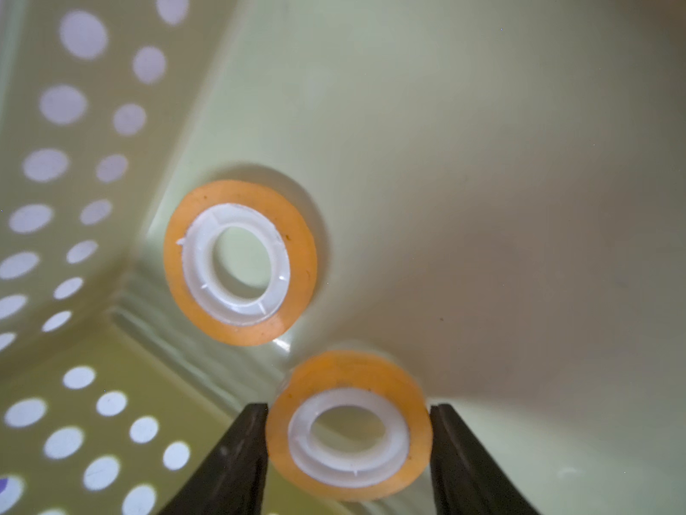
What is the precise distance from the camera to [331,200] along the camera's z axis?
0.10m

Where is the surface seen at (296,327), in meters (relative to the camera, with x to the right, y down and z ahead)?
(-0.018, 0.025, 0.114)

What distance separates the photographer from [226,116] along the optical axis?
9.8 cm

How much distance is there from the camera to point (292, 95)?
0.303 feet

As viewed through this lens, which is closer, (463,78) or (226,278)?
(463,78)

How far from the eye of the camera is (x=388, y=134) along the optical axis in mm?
90

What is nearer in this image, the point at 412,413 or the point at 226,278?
the point at 412,413

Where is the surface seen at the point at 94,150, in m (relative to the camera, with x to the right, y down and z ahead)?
(-0.070, -0.028, 0.084)

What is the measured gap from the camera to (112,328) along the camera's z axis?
0.430ft

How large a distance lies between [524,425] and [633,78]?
0.11 metres

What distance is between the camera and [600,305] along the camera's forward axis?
9.0 centimetres

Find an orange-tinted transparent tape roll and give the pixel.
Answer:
(347,370)

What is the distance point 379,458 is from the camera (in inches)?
3.62

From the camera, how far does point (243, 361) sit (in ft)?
0.40

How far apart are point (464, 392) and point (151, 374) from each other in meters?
0.13

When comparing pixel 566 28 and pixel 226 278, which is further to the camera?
pixel 226 278

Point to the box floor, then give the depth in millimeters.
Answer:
(536, 179), 85 millimeters

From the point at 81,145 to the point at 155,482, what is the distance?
106 mm

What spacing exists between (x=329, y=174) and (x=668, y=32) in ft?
0.31
